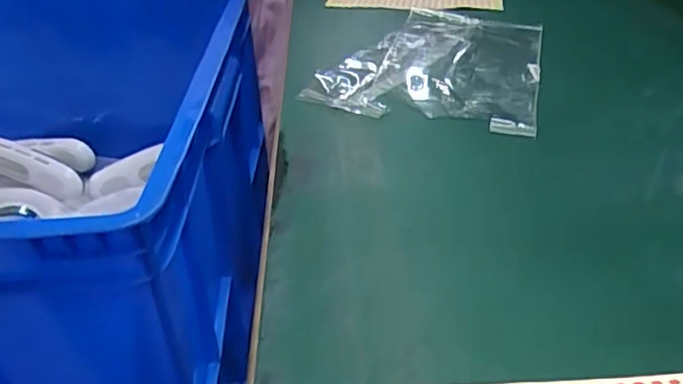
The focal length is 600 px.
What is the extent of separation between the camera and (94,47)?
3.018 feet

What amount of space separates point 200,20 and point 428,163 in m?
0.531

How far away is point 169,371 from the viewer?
467mm

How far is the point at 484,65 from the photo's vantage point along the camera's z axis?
1.597 ft

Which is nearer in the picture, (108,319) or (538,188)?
(538,188)

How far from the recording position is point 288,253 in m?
0.306

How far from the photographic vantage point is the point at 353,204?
34.1 cm

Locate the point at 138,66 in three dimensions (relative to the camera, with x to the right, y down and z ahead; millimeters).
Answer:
(-301, -188, 916)

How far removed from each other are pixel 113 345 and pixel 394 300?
27.9 cm

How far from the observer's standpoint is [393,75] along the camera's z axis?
1.555 feet

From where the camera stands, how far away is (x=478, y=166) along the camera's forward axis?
36.8cm

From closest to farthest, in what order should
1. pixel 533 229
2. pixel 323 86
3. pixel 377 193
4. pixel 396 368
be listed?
pixel 396 368 < pixel 533 229 < pixel 377 193 < pixel 323 86

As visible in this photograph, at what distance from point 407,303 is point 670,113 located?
255mm

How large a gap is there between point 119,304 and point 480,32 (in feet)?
1.234

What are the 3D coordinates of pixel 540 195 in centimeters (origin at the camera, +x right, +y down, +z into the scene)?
(11.4, 0.2, 34.0)

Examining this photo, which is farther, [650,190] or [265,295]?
[650,190]

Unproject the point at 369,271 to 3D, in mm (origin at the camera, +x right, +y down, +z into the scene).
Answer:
(14, 39, 297)

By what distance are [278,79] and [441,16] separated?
1.350 ft

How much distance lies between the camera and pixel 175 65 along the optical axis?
2.898 feet

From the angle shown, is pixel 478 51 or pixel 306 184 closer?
pixel 306 184

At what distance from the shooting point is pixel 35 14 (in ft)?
2.981

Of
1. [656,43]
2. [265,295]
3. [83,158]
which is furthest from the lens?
[83,158]
